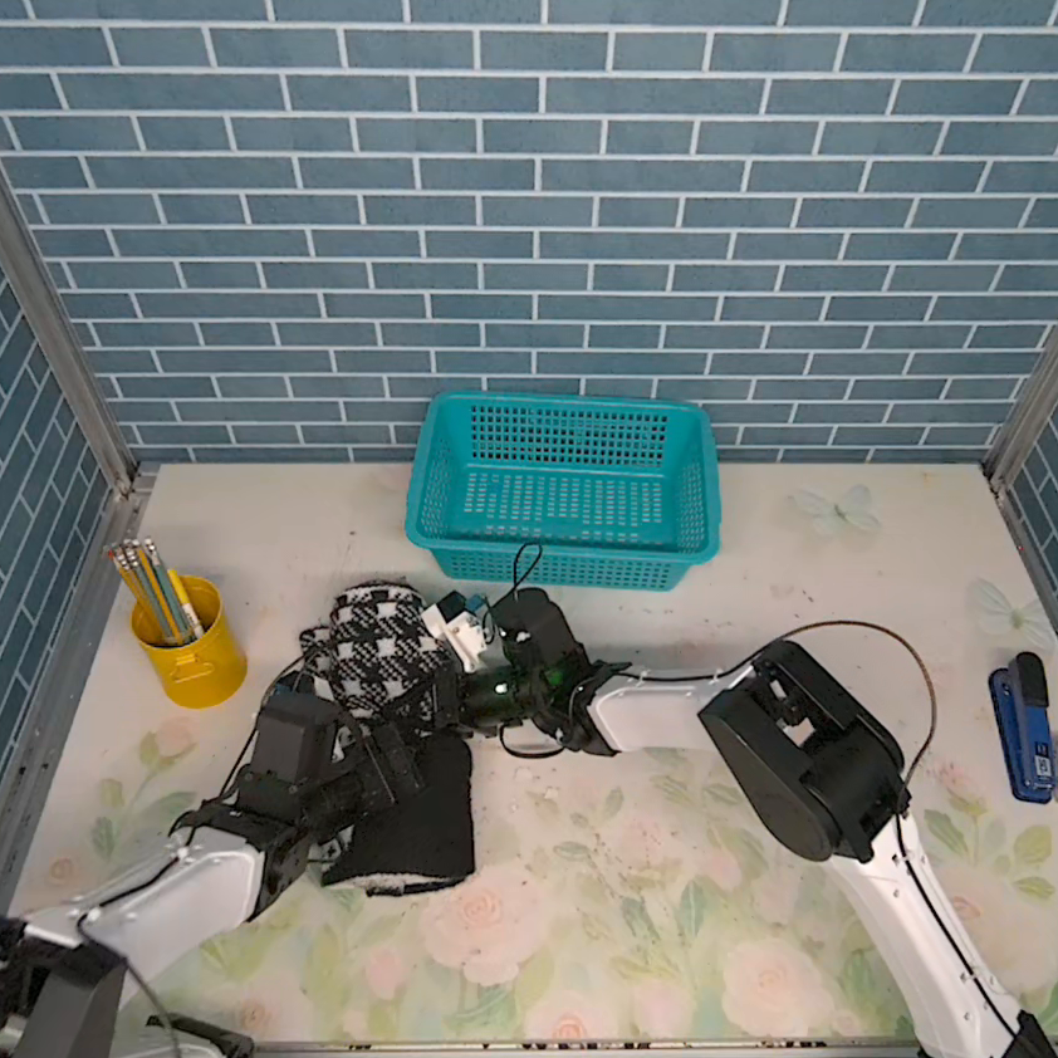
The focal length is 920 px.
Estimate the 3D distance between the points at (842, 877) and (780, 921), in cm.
25.8
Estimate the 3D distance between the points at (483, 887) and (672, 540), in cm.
48.0
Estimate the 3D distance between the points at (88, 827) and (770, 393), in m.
0.918
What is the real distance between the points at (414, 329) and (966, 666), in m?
0.747
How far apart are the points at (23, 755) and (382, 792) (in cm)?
47.2
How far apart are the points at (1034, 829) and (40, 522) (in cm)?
112.3
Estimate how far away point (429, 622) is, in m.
0.961
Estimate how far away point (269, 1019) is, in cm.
80.5
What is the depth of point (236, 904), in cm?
61.4
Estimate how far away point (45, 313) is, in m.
1.047
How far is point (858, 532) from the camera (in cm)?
117.6
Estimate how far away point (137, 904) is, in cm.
51.9
